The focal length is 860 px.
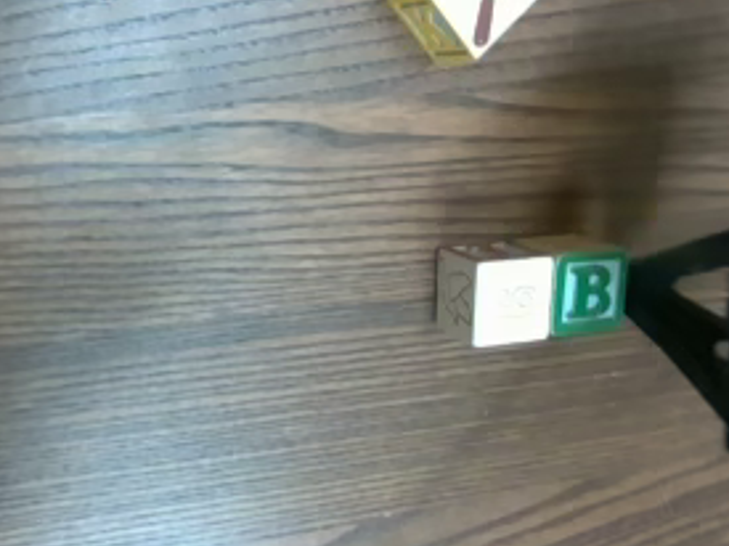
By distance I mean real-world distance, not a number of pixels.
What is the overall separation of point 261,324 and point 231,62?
0.09 meters

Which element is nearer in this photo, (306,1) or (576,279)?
(306,1)

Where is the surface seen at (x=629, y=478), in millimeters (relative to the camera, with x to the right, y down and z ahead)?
(114, 90, 391)

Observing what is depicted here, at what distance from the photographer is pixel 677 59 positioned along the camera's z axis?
351 millimetres

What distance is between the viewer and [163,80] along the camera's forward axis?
0.27 meters

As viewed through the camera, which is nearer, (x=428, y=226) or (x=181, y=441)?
(x=181, y=441)

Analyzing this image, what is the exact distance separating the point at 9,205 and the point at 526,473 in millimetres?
233

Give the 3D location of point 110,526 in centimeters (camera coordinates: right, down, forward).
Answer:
(-9.2, 9.2, 29.9)

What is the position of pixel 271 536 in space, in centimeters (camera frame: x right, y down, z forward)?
(-3.6, 10.2, 32.7)

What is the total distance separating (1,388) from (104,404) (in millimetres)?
36

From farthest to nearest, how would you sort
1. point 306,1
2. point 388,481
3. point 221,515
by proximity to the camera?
point 388,481
point 221,515
point 306,1

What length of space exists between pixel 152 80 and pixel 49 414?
117 mm

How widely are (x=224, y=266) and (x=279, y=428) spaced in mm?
66

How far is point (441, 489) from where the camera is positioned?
35.3cm

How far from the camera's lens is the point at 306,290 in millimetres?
310

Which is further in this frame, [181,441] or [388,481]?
[388,481]

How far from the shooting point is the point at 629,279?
0.33 metres

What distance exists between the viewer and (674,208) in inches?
14.45

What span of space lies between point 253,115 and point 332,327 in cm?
8.2

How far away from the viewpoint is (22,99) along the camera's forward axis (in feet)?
0.84

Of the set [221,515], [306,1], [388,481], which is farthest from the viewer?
[388,481]

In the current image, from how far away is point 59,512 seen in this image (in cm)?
29.1

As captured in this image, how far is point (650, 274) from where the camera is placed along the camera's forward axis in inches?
12.44
